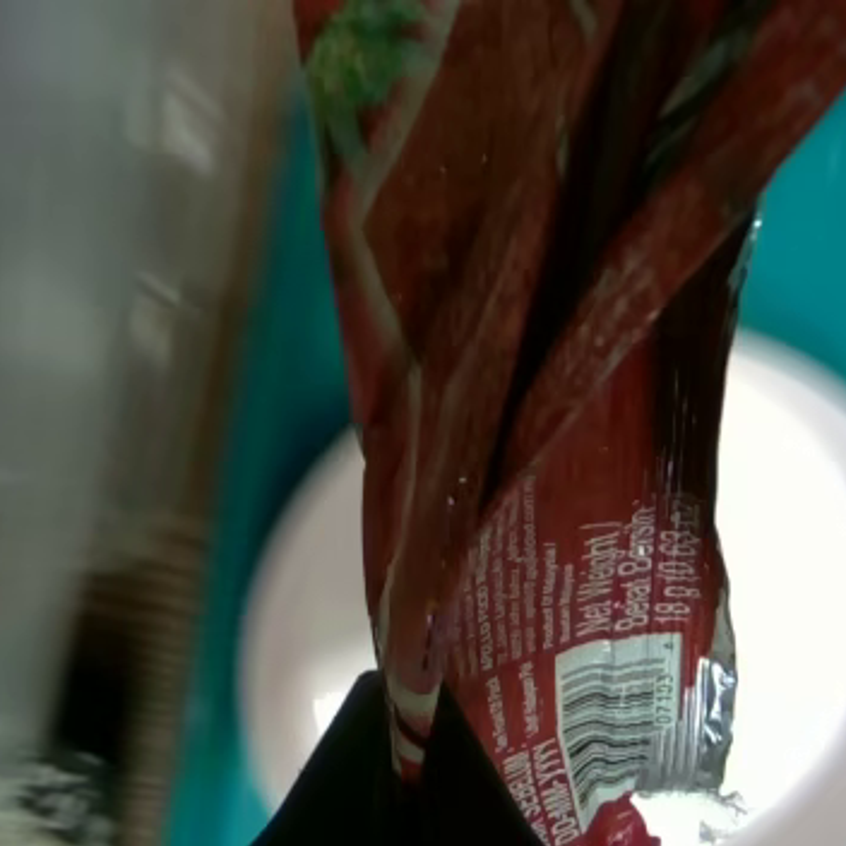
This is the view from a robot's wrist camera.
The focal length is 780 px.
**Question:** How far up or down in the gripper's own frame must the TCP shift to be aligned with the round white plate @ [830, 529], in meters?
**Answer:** 0.038 meters down

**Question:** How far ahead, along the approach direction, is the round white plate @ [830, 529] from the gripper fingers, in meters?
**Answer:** 0.099 meters

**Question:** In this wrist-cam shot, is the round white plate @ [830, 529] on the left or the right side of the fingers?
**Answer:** right

